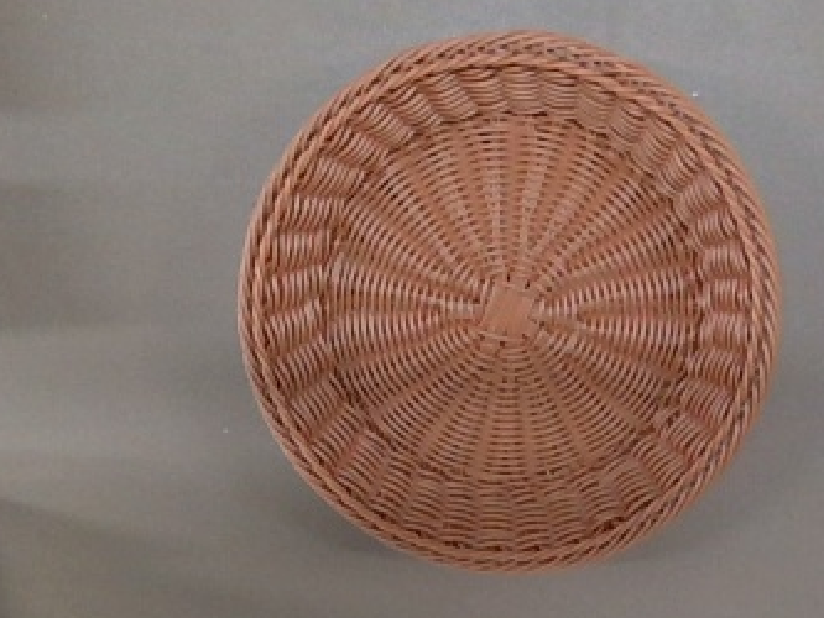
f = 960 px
The width across the reddish-brown woven basket works out to 29 cm.
The camera sees the reddish-brown woven basket at a depth of 55 cm.
